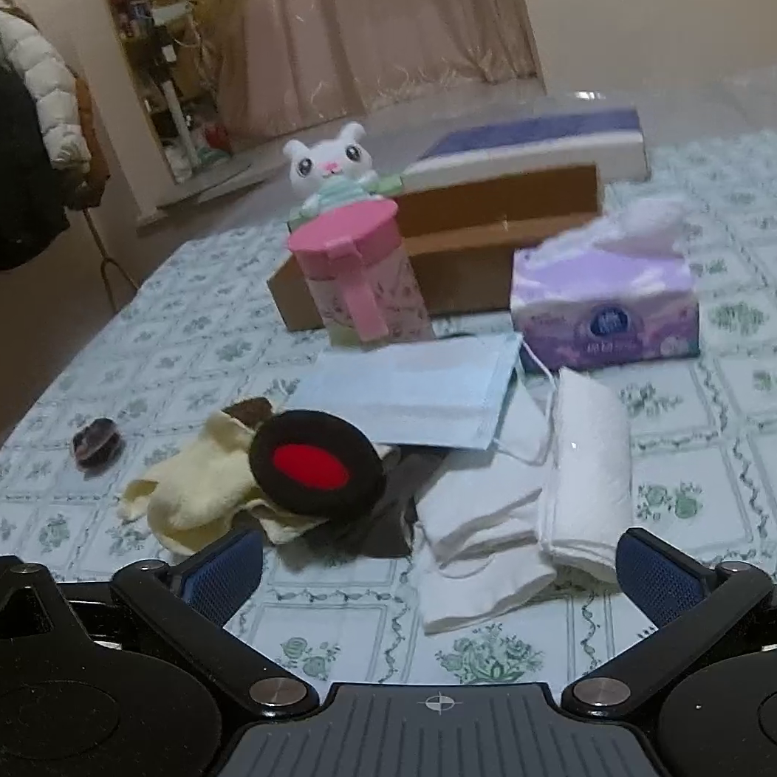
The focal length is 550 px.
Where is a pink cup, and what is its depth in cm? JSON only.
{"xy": [351, 254], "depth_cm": 38.2}
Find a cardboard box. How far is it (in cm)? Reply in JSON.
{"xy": [536, 207], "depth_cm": 63.6}
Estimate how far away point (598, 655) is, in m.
0.233
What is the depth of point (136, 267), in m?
1.765
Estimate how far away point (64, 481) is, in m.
0.468
